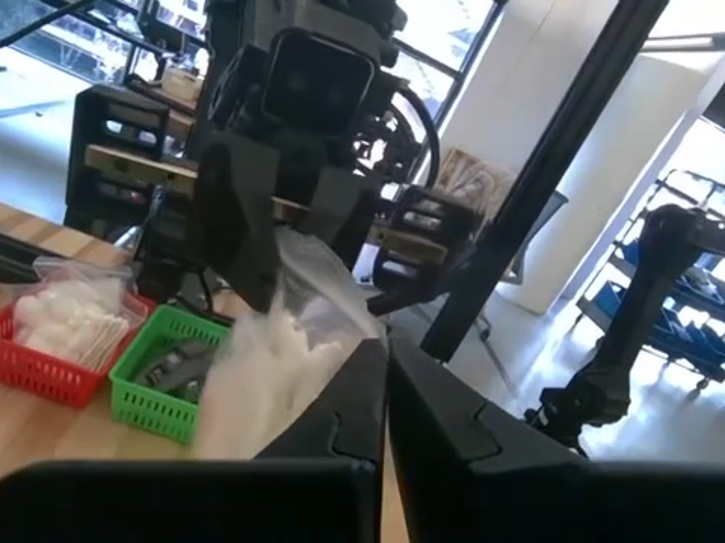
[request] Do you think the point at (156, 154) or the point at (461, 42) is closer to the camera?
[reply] The point at (156, 154), I think.
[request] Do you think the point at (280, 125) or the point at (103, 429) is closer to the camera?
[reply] The point at (280, 125), I think.
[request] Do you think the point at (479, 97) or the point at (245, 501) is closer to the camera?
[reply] The point at (245, 501), I think.
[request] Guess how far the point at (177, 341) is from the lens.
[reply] Depth: 21.9 inches.
